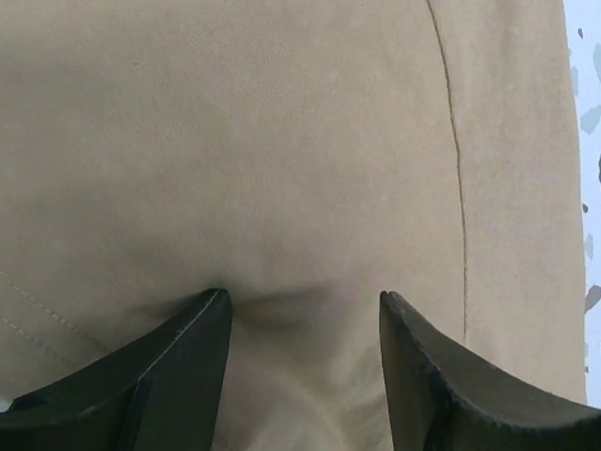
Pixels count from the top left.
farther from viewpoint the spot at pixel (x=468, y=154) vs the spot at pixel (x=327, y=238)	the spot at pixel (x=468, y=154)
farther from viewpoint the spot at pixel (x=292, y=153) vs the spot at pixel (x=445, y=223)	the spot at pixel (x=445, y=223)
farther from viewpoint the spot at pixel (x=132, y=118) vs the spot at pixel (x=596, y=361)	the spot at pixel (x=596, y=361)
